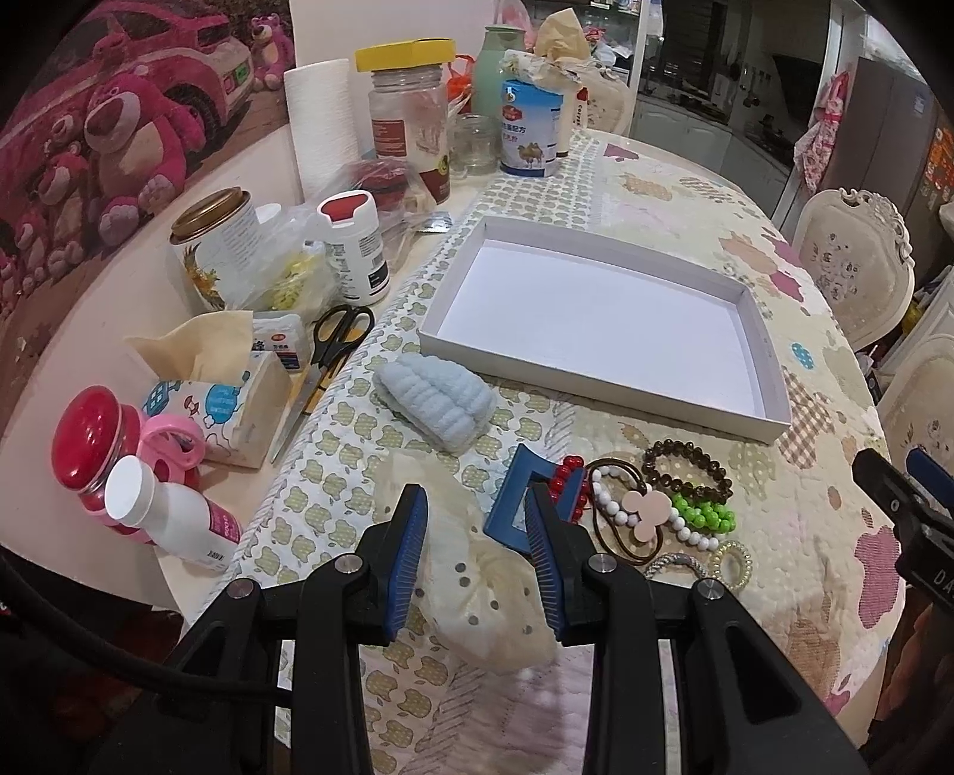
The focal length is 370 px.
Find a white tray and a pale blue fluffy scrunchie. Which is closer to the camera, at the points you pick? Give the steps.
White tray: at (567, 310), depth ~ 33.9 cm
Pale blue fluffy scrunchie: at (445, 399), depth ~ 24.4 cm
Comparison: 24.4 < 33.9
Answer: pale blue fluffy scrunchie
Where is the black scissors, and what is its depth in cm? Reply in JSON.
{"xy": [329, 351], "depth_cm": 30.2}
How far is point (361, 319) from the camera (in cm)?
33.5
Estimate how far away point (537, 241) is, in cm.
39.6
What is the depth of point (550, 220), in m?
0.448
